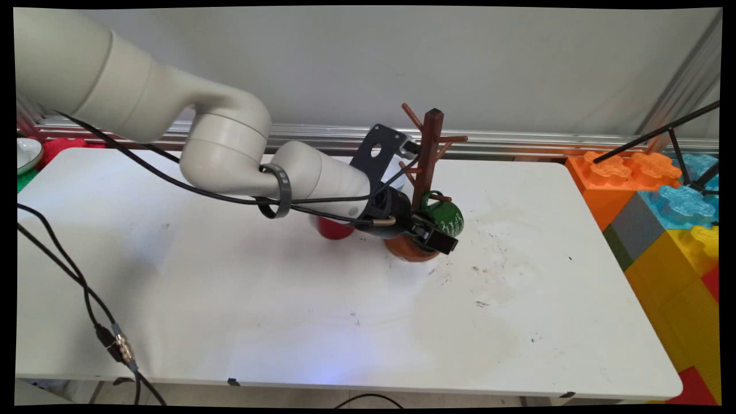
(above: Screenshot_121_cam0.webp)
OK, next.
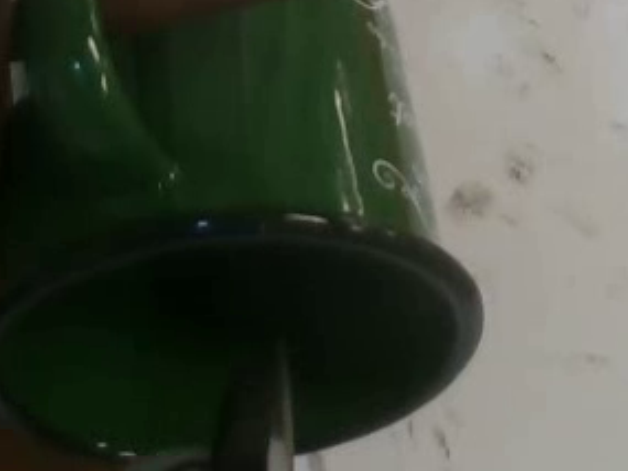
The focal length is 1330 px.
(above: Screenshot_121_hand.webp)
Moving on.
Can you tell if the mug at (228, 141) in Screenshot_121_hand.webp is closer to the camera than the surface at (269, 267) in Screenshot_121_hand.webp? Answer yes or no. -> Yes
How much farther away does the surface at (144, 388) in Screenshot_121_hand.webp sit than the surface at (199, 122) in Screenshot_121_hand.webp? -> 0.061m
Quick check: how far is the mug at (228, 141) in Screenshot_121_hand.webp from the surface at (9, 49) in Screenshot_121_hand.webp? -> 0.036m
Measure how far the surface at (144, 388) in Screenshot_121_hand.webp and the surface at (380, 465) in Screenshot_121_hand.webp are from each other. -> 0.087m
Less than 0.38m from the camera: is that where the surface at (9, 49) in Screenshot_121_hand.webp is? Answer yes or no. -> Yes
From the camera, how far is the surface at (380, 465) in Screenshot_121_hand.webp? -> 0.338m
